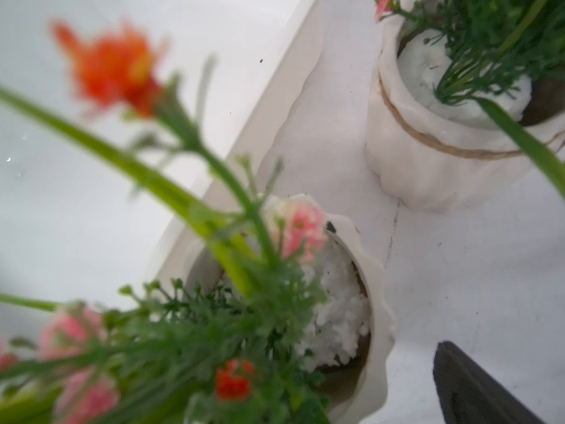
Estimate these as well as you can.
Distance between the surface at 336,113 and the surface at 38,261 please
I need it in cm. 25.3 centimetres
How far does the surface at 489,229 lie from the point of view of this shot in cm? 15.3 centimetres
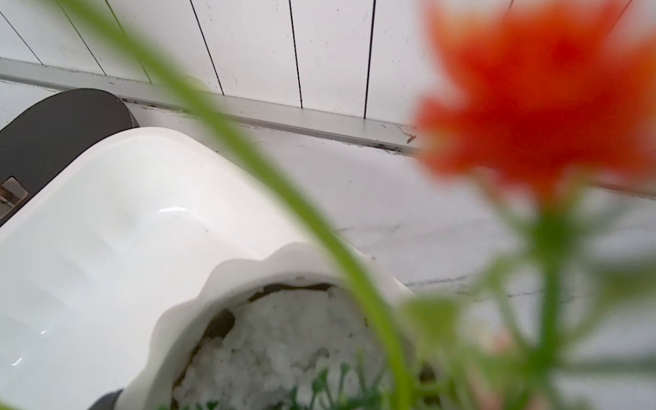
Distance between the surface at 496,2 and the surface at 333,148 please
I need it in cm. 14.4 centimetres
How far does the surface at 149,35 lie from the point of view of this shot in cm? 32.0 centimetres
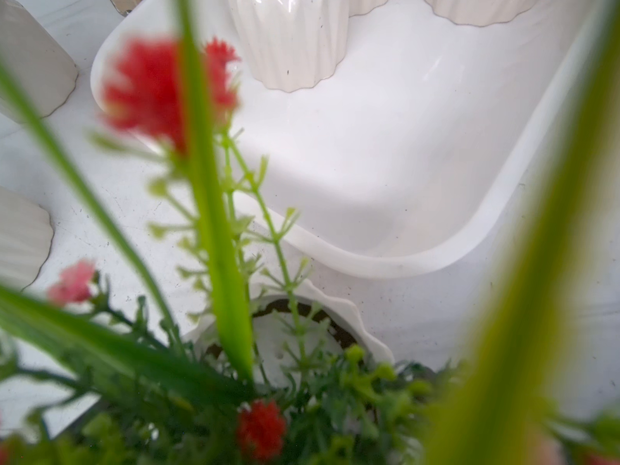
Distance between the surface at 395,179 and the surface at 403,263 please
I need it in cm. 10.3 centimetres
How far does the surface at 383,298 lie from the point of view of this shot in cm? 17.0 centimetres
